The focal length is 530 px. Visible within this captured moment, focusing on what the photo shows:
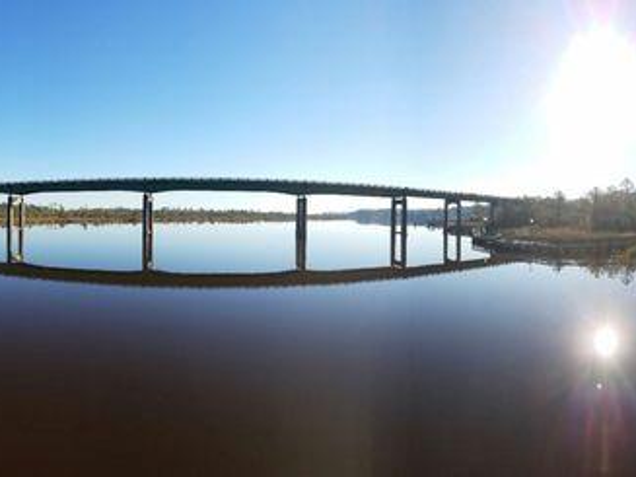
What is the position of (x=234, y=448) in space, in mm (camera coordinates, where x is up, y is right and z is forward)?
(-3769, -1526, 9433)

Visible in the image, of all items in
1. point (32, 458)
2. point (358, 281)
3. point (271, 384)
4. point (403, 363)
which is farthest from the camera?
point (358, 281)

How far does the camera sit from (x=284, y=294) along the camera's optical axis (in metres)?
28.8

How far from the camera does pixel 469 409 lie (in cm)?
1191

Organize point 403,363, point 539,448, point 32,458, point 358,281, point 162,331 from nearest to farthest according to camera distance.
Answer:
point 32,458 < point 539,448 < point 403,363 < point 162,331 < point 358,281

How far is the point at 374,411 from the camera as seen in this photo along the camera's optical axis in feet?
37.9

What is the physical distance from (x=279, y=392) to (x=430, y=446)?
3852mm

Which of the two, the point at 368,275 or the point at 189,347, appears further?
the point at 368,275

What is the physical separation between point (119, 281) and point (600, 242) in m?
58.5

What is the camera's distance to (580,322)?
23.1 metres

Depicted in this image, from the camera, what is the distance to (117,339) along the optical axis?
55.5 ft

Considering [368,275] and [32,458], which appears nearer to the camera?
[32,458]

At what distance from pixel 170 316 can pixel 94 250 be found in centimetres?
4105

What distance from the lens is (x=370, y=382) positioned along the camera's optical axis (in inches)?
534

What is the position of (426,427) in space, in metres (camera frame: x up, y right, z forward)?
(-3.75, 2.11, 10.87)

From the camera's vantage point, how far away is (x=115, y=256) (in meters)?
51.2

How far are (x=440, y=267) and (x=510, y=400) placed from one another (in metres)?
34.5

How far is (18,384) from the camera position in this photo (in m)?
12.0

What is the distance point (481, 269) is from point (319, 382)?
108 feet

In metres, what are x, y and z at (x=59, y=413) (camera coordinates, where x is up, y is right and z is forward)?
(-3.60, -5.32, 10.40)

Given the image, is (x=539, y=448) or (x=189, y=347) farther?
(x=189, y=347)

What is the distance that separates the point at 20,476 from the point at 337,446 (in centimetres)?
533

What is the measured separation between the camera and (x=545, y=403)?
12.6 m
